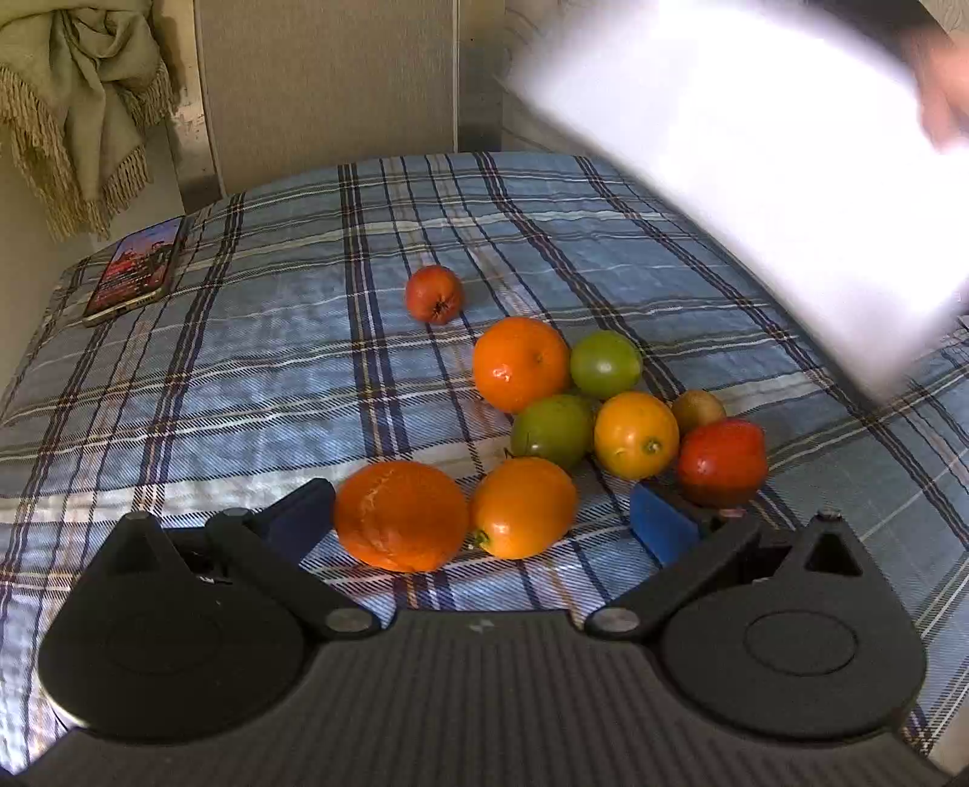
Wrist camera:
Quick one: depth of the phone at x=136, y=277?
~10.6 in
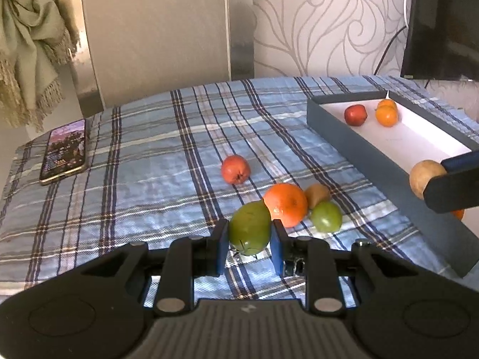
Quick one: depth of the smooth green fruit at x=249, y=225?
~5.8 in
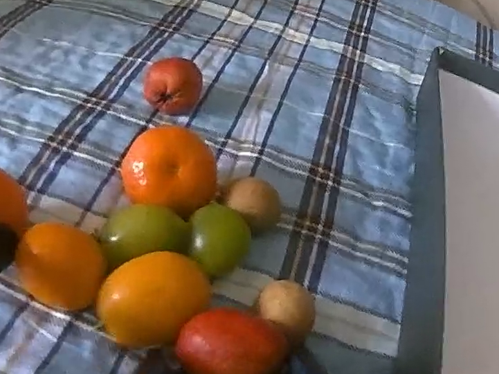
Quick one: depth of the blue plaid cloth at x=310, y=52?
~13.0 in
